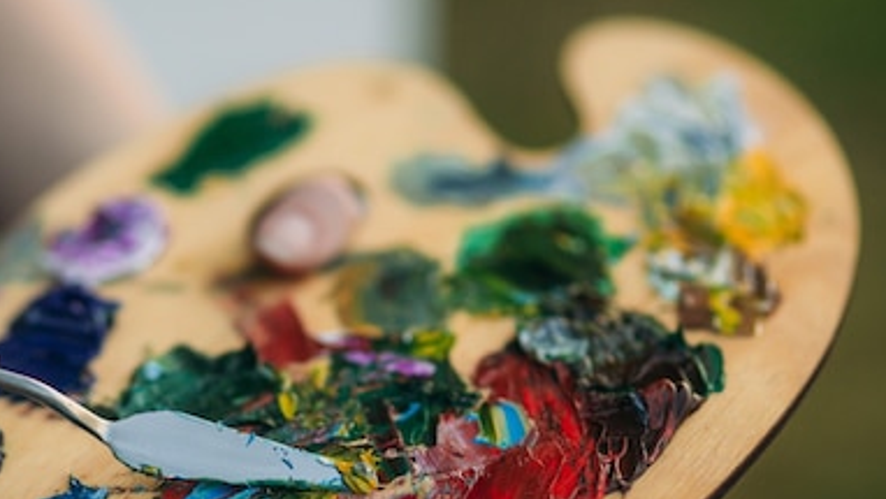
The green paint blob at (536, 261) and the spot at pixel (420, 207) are 59 mm apart.
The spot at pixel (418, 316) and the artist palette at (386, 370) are 32 mm apart.
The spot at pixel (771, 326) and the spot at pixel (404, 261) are 125 mm apart.
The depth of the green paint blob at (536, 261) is 708 mm.
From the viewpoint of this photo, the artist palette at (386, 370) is 665 mm away.
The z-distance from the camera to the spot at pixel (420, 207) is 751 mm.
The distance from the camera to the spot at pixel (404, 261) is 721 mm.
